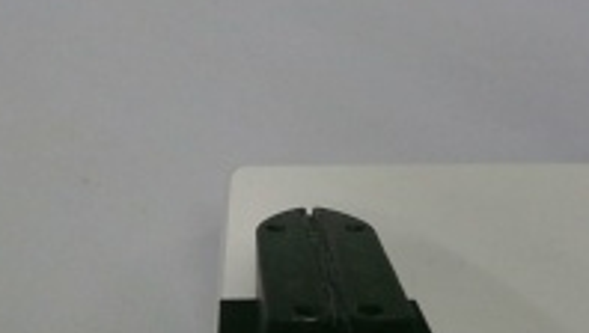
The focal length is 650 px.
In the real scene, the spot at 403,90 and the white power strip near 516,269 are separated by 6.9 cm, point to point.
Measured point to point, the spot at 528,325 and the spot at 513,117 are 7.1 cm apart.
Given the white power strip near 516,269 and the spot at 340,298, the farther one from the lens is the white power strip near 516,269.
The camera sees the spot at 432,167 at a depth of 13.3 cm.
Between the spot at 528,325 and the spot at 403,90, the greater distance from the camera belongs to the spot at 403,90.
